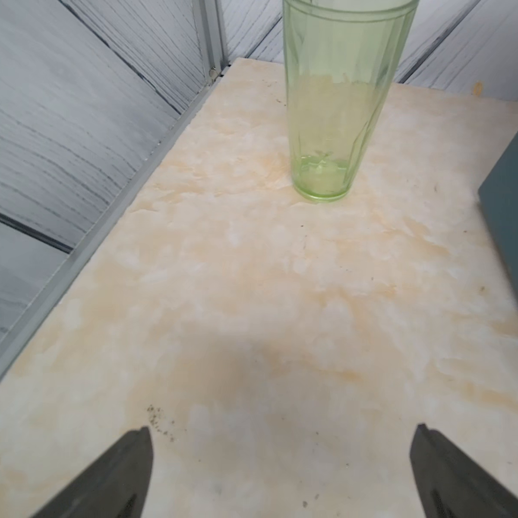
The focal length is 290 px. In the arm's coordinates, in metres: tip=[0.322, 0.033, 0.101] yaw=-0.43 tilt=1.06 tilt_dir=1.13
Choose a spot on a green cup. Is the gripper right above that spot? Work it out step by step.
Green cup: at (345, 38)
Going straight down, the gripper lands at: (269, 454)
Gap right in the image ≈ 0.041 m
Gap up in the image ≈ 0.181 m
Image right, in the arm's axes = (cos(yaw), sin(yaw)) = (cos(-0.43), sin(-0.43)) = (0.909, -0.417)
Image up, in the arm's axes = (-sin(yaw), cos(yaw)) = (0.417, 0.909)
Move = gap right * image right + gap up * image up = 0.041 * (0.909, -0.417) + 0.181 * (0.417, 0.909) = (0.113, 0.147) m
Target = tip + move = (0.322, 0.033) + (0.113, 0.147) = (0.435, 0.180) m
Length of the move = sqrt(0.113^2 + 0.147^2) = 0.185 m
Lined up (within 0.02 m)? 0.185 >= 0.02, so no
